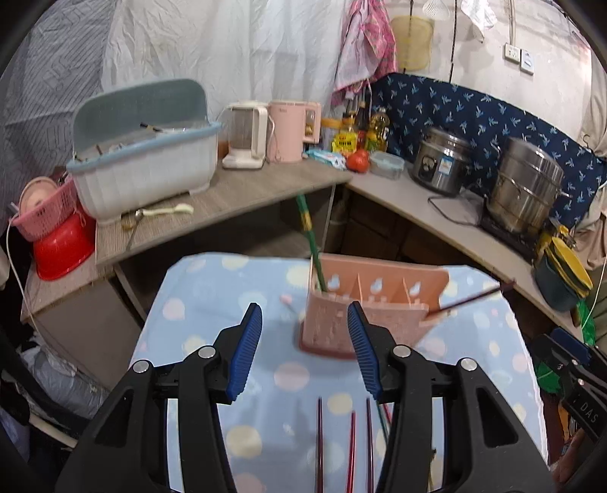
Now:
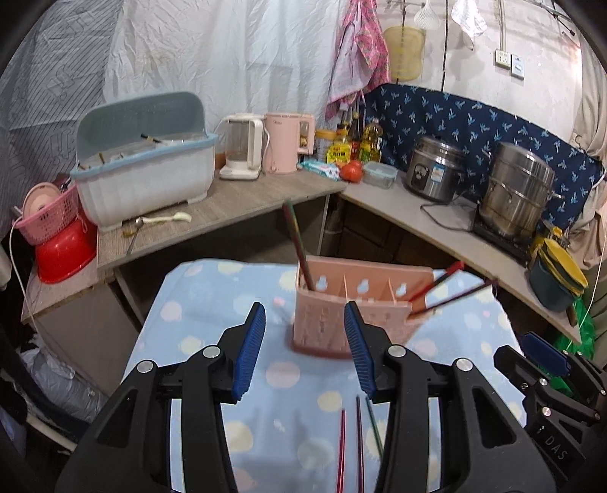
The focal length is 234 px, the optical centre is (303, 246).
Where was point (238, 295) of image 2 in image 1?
[244, 292]
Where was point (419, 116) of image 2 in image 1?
[426, 107]
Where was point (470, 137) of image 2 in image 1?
[478, 130]
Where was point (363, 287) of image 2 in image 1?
[376, 286]
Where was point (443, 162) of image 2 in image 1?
[451, 154]
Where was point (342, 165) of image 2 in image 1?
[348, 155]
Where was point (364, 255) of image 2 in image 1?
[369, 246]
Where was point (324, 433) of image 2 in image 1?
[334, 436]
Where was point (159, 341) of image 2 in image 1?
[162, 340]
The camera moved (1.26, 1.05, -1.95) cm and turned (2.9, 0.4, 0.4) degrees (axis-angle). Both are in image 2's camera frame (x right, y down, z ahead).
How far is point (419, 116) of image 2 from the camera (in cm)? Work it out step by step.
In image 1: (426, 107)
Lens distortion: too large to triangulate
Depth ≈ 100.2 cm
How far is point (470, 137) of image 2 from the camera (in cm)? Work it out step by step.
In image 1: (478, 130)
Lens distortion: too large to triangulate
Depth ≈ 84.0 cm
